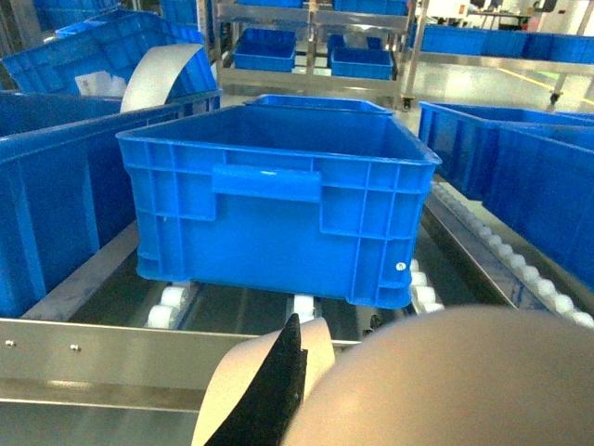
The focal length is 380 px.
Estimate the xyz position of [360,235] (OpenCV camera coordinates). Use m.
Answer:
(0.055, 0.004, 0.373)

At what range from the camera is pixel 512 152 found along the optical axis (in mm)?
685

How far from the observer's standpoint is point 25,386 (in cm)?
34.4

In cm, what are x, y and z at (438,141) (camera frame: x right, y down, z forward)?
(36.9, -24.8, 103.4)

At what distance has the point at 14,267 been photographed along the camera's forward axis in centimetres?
32.5

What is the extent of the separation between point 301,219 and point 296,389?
30.2 centimetres

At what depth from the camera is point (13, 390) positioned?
34.1cm

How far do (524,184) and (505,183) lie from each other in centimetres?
6.2

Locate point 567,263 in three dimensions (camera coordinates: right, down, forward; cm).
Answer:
(39.1, 4.8, 55.3)

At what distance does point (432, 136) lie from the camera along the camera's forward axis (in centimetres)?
107.3

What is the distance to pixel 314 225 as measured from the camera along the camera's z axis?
1.247ft

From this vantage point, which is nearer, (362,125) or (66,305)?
(66,305)

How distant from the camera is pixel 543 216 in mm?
607

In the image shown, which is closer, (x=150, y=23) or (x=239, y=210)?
(x=239, y=210)

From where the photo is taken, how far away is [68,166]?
37.5 centimetres

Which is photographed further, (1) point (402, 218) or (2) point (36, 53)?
(2) point (36, 53)

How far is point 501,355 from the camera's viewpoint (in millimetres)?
57

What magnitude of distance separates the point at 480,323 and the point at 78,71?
0.93 metres

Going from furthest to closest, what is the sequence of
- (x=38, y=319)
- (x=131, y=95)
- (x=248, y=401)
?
(x=131, y=95) > (x=38, y=319) > (x=248, y=401)

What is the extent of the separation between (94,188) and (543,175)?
65.2cm

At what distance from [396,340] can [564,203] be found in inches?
24.33

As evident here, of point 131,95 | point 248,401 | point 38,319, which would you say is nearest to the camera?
point 248,401

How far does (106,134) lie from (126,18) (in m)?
0.48
